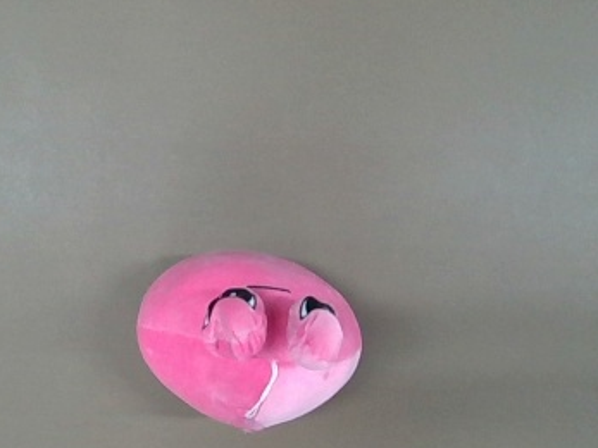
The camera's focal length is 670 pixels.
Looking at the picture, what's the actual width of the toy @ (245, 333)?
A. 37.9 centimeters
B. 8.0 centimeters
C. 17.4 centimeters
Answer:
C
